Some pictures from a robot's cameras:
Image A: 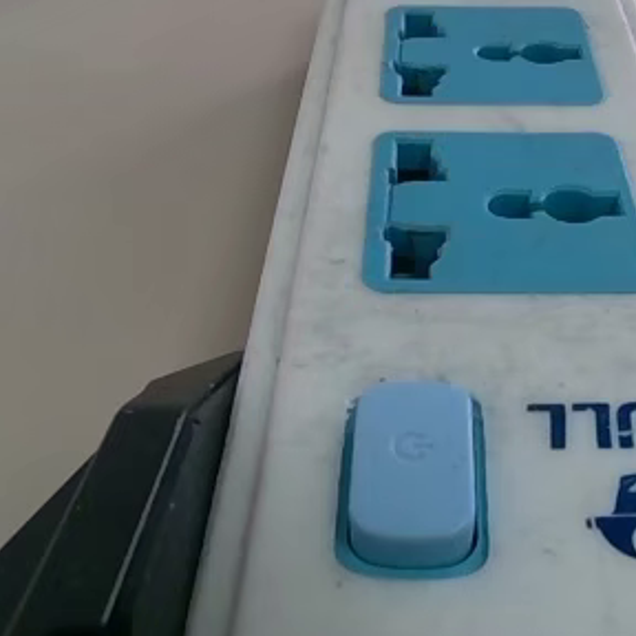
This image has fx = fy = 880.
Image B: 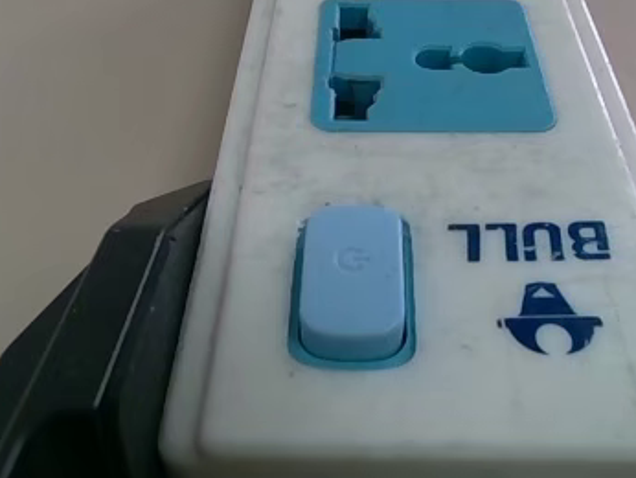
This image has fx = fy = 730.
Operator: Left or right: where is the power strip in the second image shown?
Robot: Right
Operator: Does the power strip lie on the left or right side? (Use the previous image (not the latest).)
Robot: Right
